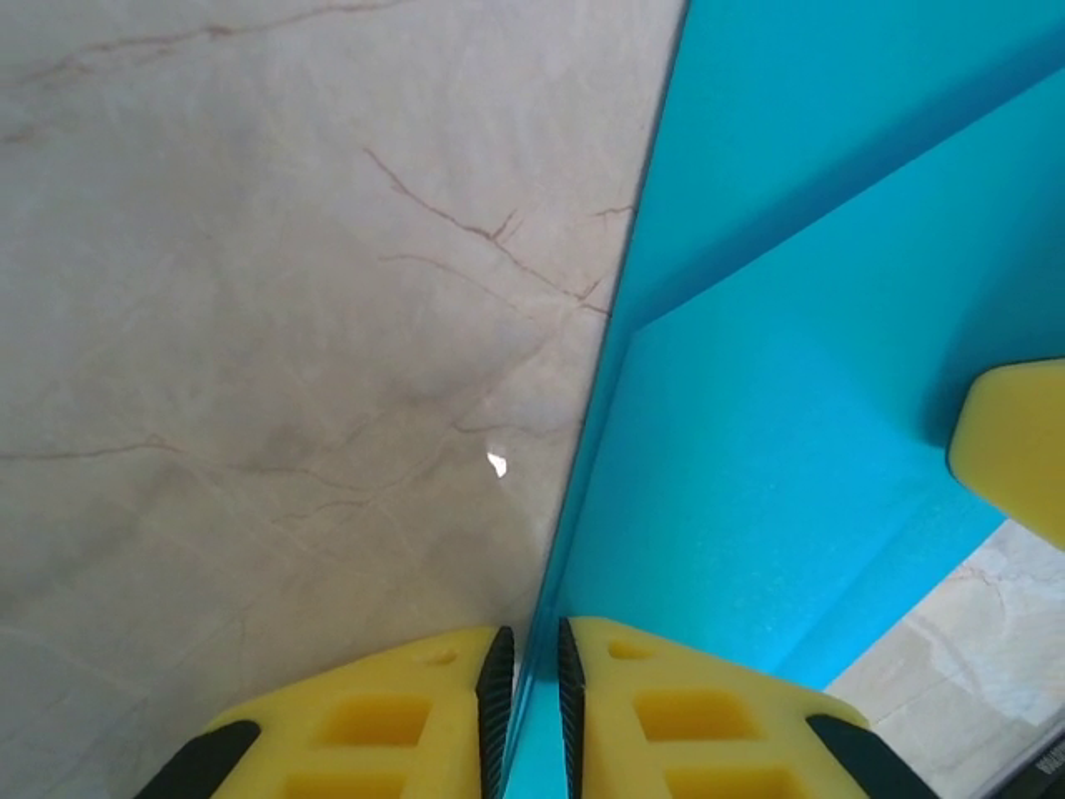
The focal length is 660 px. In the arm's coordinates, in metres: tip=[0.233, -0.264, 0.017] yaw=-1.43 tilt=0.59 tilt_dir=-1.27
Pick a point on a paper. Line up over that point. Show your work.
Paper: pixel (799, 383)
Spot straight below the gripper: (521, 641)
Error right in the image ≈ 0.045 m
Error up in the image ≈ 0.033 m
Image right, in the arm's axes = (cos(yaw), sin(yaw)) = (cos(-1.43), sin(-1.43)) = (0.140, -0.990)
Image up, in the arm's axes = (-sin(yaw), cos(yaw)) = (0.990, 0.140)
Move = error right * image right + error up * image up = 0.045 * (0.140, -0.990) + 0.033 * (0.990, 0.140) = (0.039, -0.040) m
Goal = tip + move = (0.233, -0.264) + (0.039, -0.040) = (0.272, -0.304) m
Length of the move = sqrt(0.039^2 + (-0.040)^2) = 0.056 m
Lined up before moving (within 0.02 m)? 0.056 >= 0.02, so no
